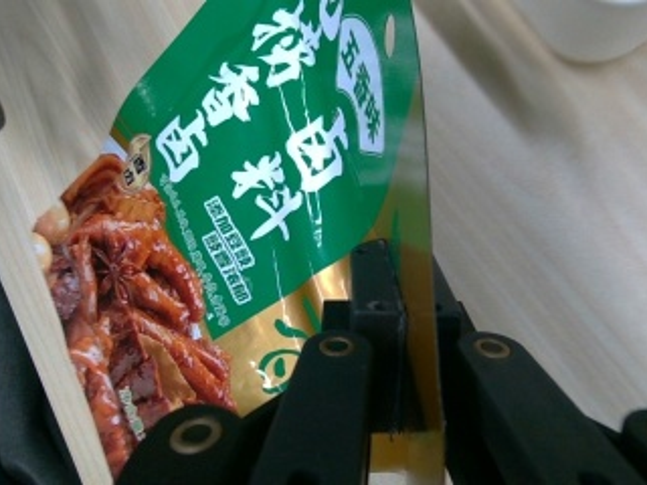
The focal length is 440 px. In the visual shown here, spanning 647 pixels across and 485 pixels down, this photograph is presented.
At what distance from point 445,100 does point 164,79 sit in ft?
0.407

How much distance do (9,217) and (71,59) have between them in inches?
3.43

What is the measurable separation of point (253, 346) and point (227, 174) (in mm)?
71

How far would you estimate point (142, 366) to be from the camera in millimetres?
185

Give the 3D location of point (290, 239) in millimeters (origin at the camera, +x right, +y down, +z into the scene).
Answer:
(-13, -1, 176)

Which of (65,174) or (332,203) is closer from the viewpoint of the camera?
(332,203)

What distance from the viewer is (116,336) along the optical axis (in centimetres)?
19.0

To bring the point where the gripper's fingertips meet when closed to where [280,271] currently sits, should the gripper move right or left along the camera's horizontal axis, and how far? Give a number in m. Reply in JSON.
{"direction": "left", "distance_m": 0.031}

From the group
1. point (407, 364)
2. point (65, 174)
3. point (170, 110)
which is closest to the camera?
point (407, 364)

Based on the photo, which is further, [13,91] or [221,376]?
[13,91]

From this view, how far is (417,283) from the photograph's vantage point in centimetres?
7.9

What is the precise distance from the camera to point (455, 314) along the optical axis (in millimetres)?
78

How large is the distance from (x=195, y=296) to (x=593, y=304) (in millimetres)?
153

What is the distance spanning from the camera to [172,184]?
0.190 m

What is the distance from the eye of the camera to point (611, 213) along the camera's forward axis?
0.155m

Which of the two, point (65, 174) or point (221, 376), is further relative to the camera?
point (65, 174)

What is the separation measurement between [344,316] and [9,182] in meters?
0.225

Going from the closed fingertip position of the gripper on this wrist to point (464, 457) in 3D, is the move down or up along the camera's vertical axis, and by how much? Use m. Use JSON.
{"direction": "down", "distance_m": 0.028}

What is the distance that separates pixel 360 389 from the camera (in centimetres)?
6.1

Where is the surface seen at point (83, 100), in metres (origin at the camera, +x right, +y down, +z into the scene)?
(-0.121, -0.072, 0.226)

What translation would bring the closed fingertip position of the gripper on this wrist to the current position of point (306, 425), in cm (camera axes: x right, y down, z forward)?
(-1.6, 1.6, -5.7)

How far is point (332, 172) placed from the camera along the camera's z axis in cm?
17.0

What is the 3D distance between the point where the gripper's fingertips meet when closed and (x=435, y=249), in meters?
0.066

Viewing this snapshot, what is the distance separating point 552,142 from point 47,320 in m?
0.239

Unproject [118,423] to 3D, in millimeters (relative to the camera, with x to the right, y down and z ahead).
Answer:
(-86, 77, 189)

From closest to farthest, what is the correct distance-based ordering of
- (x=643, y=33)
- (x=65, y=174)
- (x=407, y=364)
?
(x=407, y=364) < (x=643, y=33) < (x=65, y=174)

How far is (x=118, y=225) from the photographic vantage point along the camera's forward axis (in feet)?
0.642
